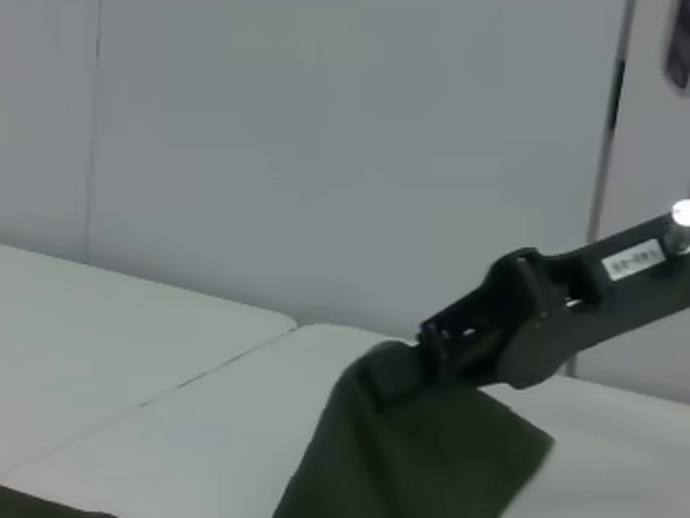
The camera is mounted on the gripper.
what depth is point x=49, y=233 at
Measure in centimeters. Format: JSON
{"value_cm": 100.7}
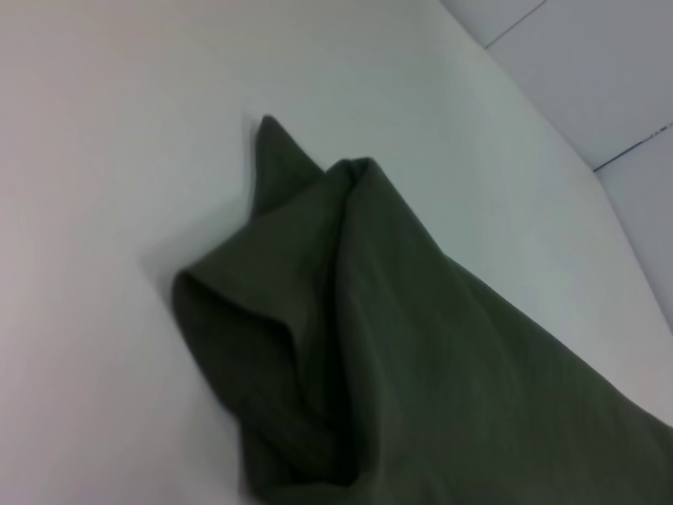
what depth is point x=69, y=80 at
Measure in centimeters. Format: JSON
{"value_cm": 26.1}
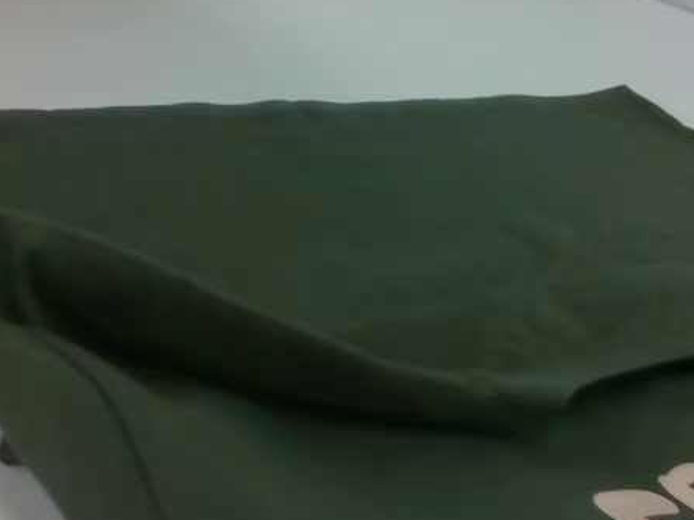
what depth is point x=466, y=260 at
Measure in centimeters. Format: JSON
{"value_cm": 43.4}
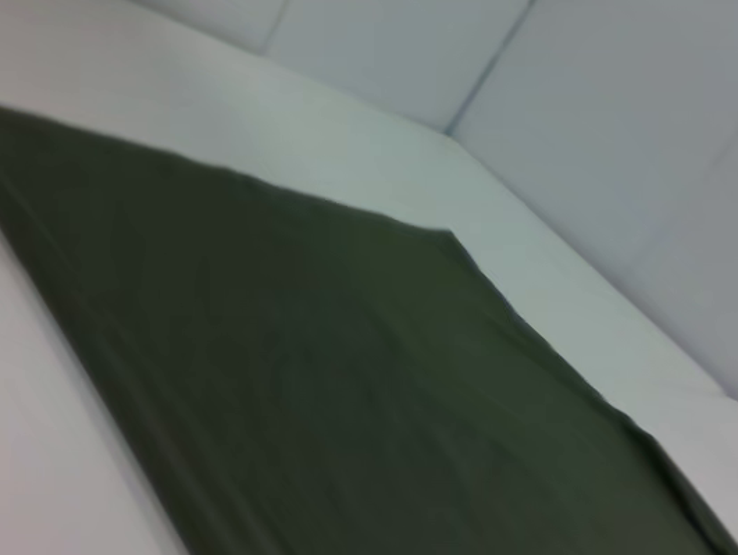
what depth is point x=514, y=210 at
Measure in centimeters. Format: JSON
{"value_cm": 117.8}
